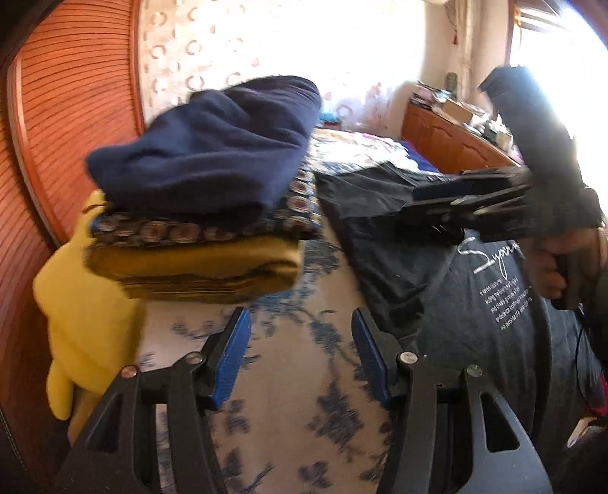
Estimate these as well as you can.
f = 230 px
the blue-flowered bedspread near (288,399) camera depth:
116 mm.
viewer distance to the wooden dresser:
1414 mm.
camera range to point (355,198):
248 mm.
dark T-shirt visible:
Yes.
